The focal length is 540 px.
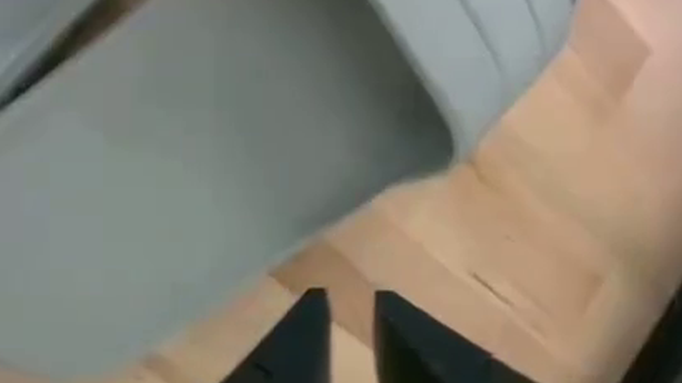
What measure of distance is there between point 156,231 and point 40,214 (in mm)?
34

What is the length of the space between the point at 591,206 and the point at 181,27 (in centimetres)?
17.6

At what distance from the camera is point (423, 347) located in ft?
0.26

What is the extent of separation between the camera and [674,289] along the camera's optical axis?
24.4 centimetres

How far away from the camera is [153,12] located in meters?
0.17

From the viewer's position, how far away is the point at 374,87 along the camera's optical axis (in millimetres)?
186

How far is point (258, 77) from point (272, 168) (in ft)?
0.10

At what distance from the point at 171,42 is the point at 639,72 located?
194 mm

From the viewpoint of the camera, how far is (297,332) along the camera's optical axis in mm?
81

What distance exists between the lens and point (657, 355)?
23.6cm

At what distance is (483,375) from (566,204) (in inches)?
6.86

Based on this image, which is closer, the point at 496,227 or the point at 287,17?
the point at 287,17

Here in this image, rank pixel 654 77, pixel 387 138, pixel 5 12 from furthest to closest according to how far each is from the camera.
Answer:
1. pixel 654 77
2. pixel 387 138
3. pixel 5 12

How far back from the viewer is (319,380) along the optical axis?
6.7cm

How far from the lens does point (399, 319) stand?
3.52 inches

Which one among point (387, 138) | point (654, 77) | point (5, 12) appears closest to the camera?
point (5, 12)

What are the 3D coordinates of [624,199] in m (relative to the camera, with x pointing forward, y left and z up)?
(0.236, -0.121, -0.004)

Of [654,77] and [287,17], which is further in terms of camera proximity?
[654,77]

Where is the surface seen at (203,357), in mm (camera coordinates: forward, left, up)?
(174, 46, -55)

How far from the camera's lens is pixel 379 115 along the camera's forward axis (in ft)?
0.61

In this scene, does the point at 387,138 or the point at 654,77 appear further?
the point at 654,77

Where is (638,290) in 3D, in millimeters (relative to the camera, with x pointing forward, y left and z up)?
(238, -129, -43)

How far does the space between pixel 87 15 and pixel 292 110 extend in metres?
0.07
